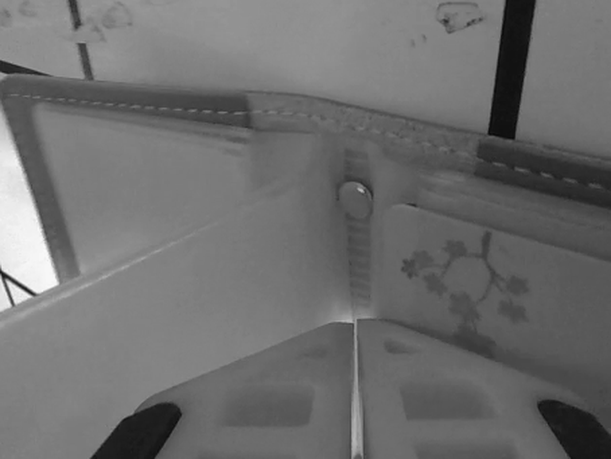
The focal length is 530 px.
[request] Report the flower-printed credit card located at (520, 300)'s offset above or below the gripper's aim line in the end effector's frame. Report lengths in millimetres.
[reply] up by 21
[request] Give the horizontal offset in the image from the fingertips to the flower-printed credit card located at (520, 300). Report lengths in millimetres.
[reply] right by 22
